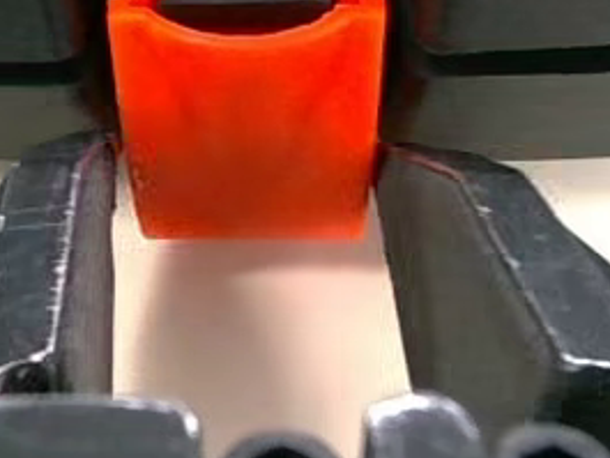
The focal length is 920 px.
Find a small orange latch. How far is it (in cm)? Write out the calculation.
Position in the image: (247, 111)
Edge pixels: (113, 90), (383, 90)
Apparent size = 383 - 113 = 270 px
Actual size ≈ 2.6 cm
Depth = focal length · actual size / apparent size = 920 · 2.6 / 270 = 8.9 cm
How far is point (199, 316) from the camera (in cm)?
12.3
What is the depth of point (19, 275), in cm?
7.1
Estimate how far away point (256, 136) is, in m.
0.09
